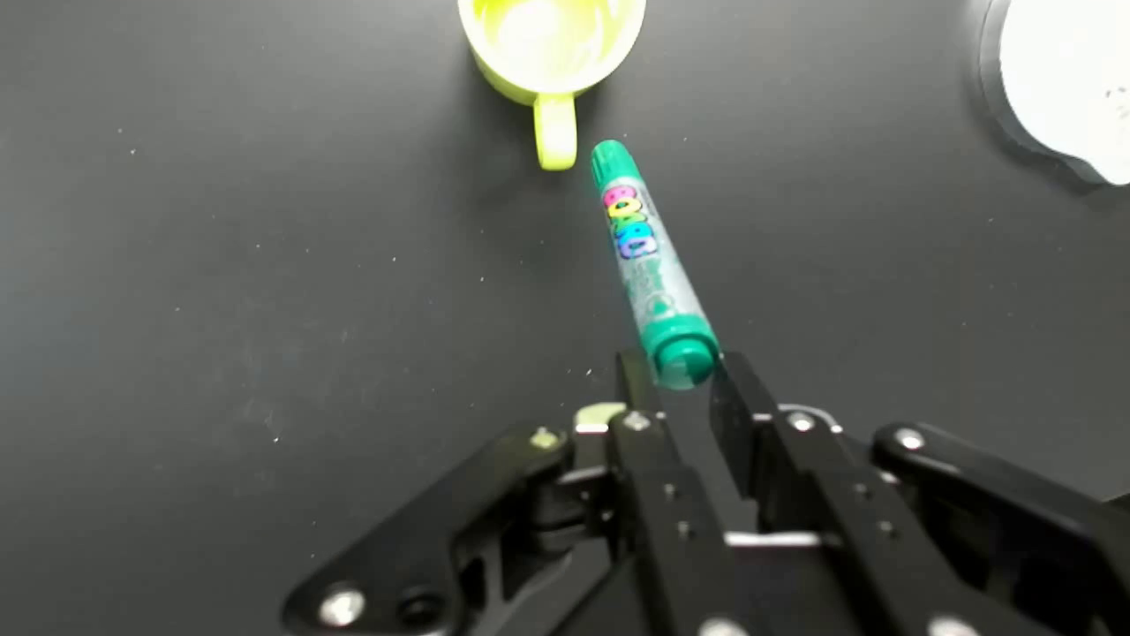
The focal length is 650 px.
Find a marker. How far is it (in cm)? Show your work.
Position in the image: (649, 257)
Opposite edges: (621, 275), (676, 253)
Apparent size = √((676 − 621)² + (275 − 253)²) = 59 px
Physical size ≈ 1.8 cm
Depth = focal length × physical size / apparent size = 650 × 1.8 / 59 = 19.8 cm
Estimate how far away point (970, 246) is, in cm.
45.4
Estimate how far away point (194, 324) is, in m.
0.406
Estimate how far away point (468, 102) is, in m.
0.394
